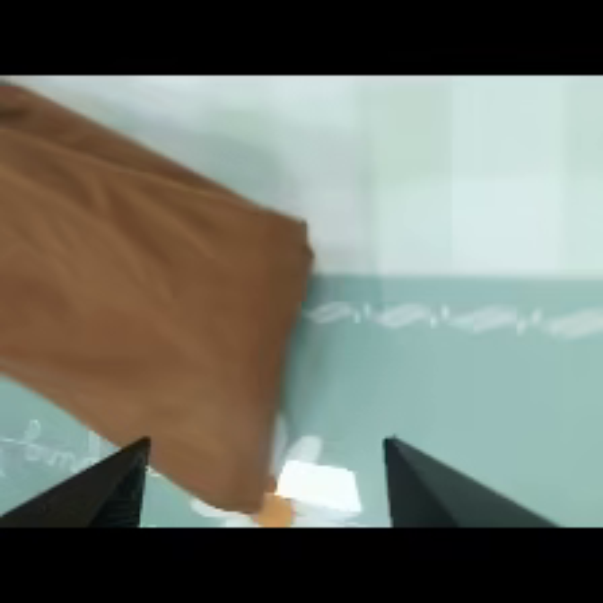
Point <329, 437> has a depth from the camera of 32 centimetres.
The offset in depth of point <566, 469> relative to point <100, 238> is -8 centimetres.
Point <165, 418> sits 36 centimetres from the camera.
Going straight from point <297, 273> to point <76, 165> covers 14 centimetres.
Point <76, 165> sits 33 centimetres from the camera.
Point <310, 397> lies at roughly 32 centimetres from the camera.
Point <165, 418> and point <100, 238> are 11 centimetres apart.
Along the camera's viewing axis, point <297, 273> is 30 centimetres out.
